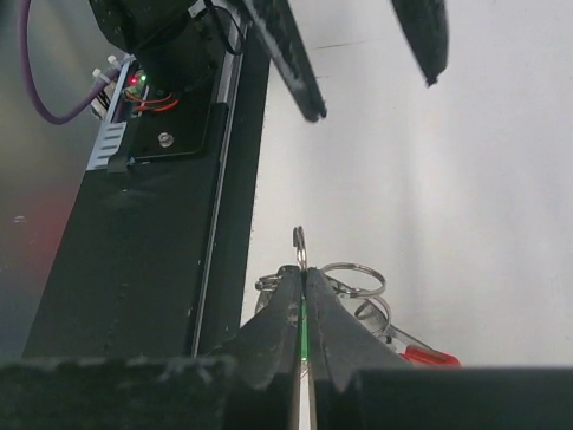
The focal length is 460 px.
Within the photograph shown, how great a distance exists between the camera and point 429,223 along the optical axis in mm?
328

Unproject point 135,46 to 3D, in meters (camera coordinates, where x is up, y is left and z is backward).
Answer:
(0.138, 0.124, -0.386)

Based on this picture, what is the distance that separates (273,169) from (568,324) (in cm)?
24.1

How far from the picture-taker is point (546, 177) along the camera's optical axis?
12.81 inches

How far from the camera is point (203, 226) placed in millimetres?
371

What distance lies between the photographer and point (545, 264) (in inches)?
11.53

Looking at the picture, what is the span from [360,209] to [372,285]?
6.2 centimetres

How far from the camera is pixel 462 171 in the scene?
13.56 inches

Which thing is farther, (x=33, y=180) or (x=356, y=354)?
(x=33, y=180)

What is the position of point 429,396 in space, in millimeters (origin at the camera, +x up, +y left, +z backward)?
(-13, -10, -31)

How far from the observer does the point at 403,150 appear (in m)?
0.367

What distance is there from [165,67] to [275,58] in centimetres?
36.0

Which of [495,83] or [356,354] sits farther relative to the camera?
[495,83]

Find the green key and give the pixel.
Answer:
(304, 328)

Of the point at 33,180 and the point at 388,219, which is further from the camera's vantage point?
the point at 33,180

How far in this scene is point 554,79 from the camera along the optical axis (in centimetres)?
37.0

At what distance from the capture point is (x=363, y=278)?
1.044 ft

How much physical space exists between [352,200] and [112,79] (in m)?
0.309
